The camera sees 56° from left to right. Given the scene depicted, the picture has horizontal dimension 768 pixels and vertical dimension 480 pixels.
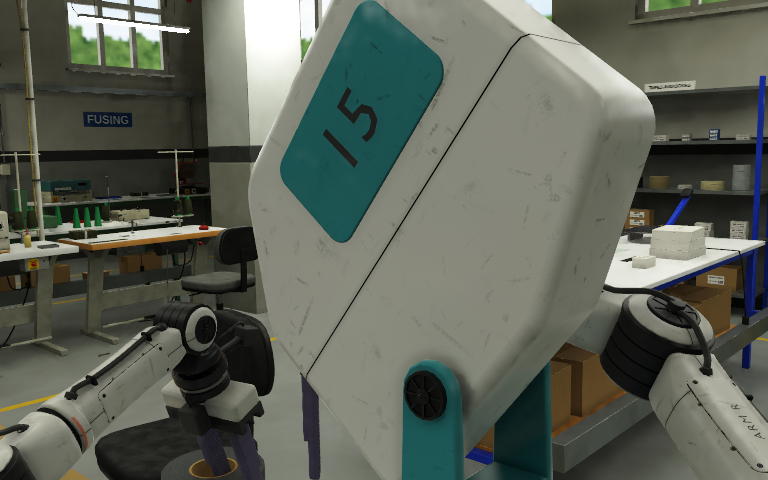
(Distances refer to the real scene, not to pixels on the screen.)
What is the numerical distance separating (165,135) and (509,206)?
35.569ft

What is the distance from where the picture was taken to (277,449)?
342.7 cm

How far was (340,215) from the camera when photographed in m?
0.42

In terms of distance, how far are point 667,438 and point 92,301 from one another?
4.11 metres

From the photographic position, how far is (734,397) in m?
0.59

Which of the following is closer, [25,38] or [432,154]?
[432,154]

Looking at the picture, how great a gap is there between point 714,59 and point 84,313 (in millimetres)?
5859

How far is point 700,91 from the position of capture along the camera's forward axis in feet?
19.05

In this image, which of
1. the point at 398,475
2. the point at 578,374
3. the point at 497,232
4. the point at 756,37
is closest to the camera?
the point at 497,232

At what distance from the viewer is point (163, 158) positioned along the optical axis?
10.58m

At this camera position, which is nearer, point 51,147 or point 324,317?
point 324,317

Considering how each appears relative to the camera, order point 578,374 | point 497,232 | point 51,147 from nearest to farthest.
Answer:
point 497,232 → point 578,374 → point 51,147

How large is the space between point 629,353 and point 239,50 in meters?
5.79

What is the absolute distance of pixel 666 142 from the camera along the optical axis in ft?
19.79

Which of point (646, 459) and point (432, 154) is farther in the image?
point (646, 459)

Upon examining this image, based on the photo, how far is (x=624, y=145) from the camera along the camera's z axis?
336mm

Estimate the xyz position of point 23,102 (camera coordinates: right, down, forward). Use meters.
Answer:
(-4.515, -1.722, 9.080)

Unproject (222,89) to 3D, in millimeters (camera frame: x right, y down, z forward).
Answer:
(-1387, -1293, 6228)

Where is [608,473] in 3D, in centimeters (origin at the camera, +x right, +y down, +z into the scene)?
(96.6, 100.5, 311.9)

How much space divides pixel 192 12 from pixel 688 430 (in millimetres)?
11208

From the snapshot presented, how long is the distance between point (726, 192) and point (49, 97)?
8.00 metres

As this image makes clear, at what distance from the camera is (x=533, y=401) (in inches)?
17.29

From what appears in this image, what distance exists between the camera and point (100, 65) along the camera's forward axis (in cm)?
984.4
